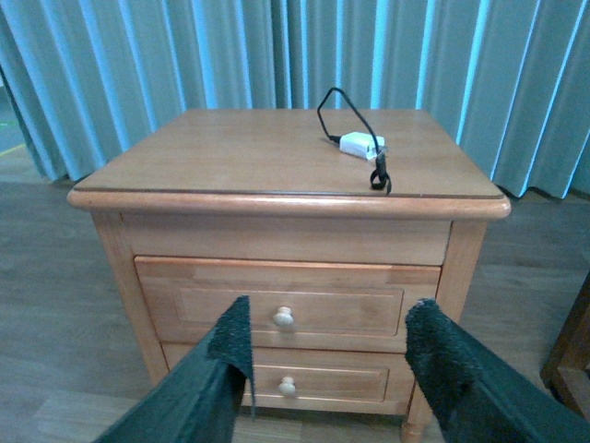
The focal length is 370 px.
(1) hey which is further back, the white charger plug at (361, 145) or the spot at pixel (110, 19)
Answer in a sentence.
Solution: The spot at pixel (110, 19) lies farther out.
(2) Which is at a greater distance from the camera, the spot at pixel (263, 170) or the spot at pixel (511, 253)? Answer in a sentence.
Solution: The spot at pixel (511, 253) lies farther out.
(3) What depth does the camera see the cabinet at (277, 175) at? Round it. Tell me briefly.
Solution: Around 43cm.
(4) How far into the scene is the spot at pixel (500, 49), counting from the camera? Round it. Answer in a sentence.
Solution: The spot at pixel (500, 49) sits about 118cm away.
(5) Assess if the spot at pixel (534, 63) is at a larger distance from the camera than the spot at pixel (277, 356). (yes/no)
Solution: yes
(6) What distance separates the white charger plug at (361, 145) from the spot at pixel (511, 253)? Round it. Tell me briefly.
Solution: About 88cm apart.
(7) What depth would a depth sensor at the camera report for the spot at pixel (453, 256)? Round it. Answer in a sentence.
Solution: It's 41cm away.
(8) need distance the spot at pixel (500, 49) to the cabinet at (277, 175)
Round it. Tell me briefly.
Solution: Best guess: 113cm.
